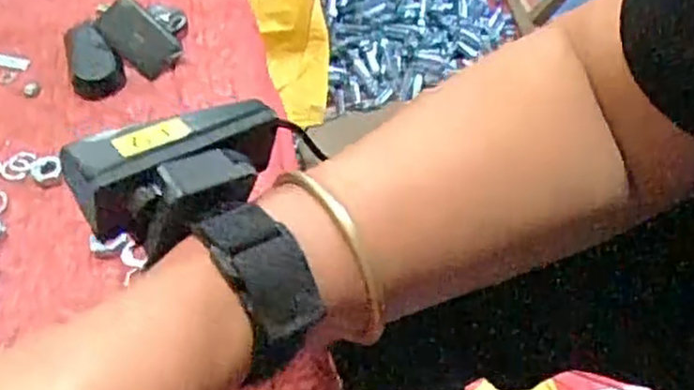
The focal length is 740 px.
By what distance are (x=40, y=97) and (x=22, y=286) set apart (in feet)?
0.421

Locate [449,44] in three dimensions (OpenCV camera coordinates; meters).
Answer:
(0.151, -0.221, 1.078)

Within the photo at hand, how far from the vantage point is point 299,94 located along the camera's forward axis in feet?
3.322

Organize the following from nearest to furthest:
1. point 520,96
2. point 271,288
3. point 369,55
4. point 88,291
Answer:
point 271,288, point 520,96, point 88,291, point 369,55

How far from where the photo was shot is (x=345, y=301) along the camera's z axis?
244mm

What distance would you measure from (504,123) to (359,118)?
0.676m

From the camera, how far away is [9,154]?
16.32 inches

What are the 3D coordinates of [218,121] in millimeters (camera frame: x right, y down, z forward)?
(-44, -26, 257)

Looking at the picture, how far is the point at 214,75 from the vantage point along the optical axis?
0.440 metres

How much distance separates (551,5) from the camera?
1093 mm

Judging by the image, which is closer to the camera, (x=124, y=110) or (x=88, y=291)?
(x=88, y=291)

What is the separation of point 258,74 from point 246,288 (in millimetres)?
258

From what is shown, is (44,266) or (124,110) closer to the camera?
(44,266)

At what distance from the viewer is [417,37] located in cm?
107.2

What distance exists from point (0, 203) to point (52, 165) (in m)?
0.032

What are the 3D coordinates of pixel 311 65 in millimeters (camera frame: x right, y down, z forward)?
(-48, -180, 1021)

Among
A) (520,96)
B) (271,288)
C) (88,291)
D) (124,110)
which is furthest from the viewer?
(124,110)

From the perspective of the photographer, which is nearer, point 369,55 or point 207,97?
point 207,97

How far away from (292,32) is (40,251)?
0.697 m

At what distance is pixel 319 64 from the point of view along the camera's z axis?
3.358ft

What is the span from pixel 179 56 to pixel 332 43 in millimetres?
633

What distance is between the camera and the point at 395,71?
3.473ft

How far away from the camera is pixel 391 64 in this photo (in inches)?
41.68
